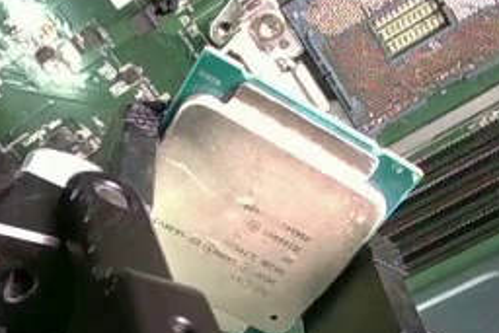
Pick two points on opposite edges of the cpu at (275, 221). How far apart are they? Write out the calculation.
Real span ≈ 4.2 cm
Opposite edges: (156, 149), (346, 264)
Span in the image = √((346 - 156)² + (264 - 149)²) = 222 px
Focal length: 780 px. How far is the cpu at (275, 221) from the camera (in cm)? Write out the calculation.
Distance = focal length × real span / span in the image = 780 × 4.2 / 222 = 14.8 cm
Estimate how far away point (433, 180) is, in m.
0.256
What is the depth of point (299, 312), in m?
0.154
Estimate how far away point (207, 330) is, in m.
0.092
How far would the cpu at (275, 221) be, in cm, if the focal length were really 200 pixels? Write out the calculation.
Distance = focal length × real span / span in the image = 200 × 4.2 / 222 = 3.8 cm
